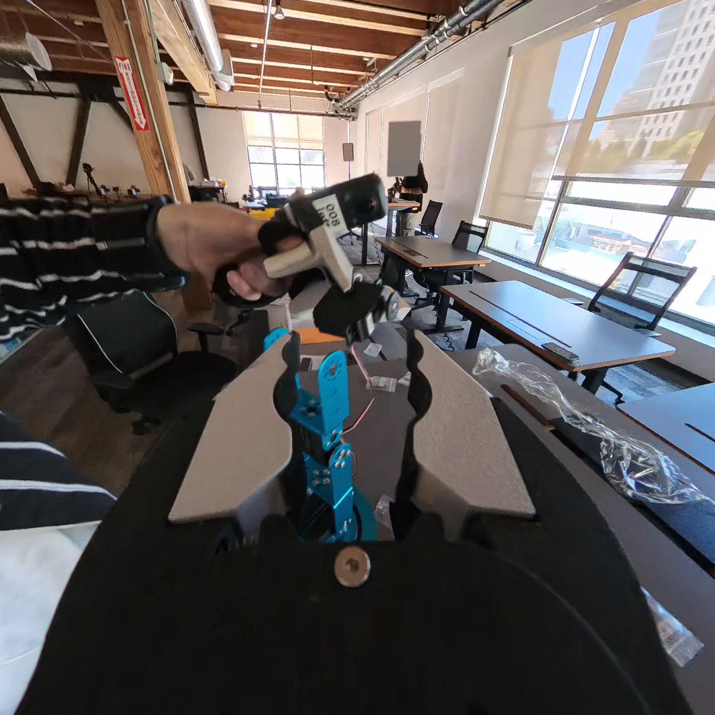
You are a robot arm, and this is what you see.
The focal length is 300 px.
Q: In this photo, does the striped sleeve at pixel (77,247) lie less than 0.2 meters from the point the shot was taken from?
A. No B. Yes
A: A. No
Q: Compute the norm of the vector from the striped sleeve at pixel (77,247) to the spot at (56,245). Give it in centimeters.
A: 1.8 centimeters
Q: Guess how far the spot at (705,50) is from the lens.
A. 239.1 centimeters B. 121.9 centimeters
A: A. 239.1 centimeters
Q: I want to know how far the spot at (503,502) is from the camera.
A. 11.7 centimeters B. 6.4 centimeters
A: B. 6.4 centimeters
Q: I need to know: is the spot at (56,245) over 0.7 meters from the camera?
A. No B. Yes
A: A. No
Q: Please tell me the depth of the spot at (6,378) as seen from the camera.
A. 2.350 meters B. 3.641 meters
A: A. 2.350 meters
